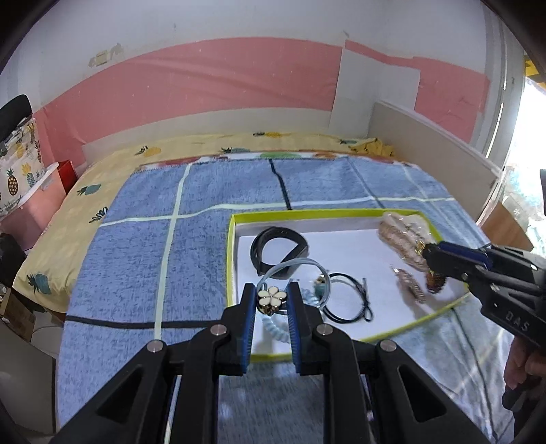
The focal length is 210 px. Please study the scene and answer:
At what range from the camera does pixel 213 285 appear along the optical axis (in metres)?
0.196

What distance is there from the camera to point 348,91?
40.92 inches

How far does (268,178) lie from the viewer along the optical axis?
0.335 metres

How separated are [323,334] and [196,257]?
17.9 cm

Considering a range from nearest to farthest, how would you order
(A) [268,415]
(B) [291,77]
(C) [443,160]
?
1. (A) [268,415]
2. (C) [443,160]
3. (B) [291,77]

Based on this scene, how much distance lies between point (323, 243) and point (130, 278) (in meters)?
0.227

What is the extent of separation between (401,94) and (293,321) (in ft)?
4.696

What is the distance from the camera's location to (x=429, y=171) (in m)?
0.811

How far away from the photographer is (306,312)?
0.091 m

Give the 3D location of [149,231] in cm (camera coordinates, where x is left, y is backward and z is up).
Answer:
(15.8, -24.4, 0.5)

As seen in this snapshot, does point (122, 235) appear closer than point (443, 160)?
Yes

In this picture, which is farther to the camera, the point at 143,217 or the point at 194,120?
the point at 194,120

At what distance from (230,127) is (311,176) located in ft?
3.362

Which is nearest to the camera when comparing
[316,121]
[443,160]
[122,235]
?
[122,235]

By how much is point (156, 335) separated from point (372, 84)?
157.9cm

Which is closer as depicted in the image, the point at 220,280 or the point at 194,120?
the point at 220,280

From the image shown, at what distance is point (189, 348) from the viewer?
6.1 cm

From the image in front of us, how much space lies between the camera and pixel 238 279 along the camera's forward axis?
20.2 cm

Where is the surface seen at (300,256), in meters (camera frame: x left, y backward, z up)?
(-0.031, -0.214, -0.022)

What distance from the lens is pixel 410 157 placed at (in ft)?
3.038

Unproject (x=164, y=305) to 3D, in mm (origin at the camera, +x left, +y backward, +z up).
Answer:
(101, -175, -67)

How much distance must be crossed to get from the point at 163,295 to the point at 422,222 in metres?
0.315

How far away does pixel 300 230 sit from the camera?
250mm
